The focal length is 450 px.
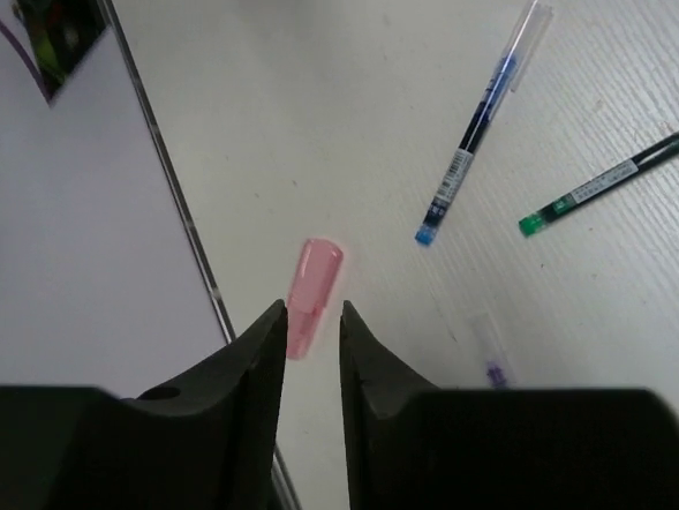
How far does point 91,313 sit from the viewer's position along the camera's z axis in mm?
435

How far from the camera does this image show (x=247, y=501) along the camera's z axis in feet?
0.28

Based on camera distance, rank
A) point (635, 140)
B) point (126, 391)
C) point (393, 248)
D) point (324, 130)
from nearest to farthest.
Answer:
point (635, 140), point (393, 248), point (324, 130), point (126, 391)

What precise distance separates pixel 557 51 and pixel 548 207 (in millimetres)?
83

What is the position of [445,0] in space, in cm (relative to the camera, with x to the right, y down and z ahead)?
(6.3, -15.1, 26.8)

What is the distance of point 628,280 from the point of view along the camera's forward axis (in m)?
0.22

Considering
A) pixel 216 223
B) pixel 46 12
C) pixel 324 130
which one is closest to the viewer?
pixel 324 130

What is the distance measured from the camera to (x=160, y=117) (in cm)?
39.0

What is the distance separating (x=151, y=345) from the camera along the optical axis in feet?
1.29

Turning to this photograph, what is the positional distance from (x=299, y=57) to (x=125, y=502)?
322 mm

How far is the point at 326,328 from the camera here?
0.31 meters

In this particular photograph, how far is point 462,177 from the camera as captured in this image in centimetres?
26.1

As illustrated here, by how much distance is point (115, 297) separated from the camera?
417 mm

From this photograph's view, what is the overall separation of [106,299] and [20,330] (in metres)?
0.17

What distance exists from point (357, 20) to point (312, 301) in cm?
18.8

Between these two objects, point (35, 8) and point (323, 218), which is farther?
point (35, 8)

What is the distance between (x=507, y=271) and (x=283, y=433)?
195mm

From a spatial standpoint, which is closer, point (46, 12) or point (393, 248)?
point (393, 248)

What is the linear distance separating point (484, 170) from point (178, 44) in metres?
0.28

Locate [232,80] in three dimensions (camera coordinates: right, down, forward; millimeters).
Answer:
(-83, -136, 350)

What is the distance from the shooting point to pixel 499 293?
0.25 m

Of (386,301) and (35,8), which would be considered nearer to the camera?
(386,301)

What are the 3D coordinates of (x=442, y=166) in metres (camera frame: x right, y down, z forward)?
(0.061, -0.052, 0.269)
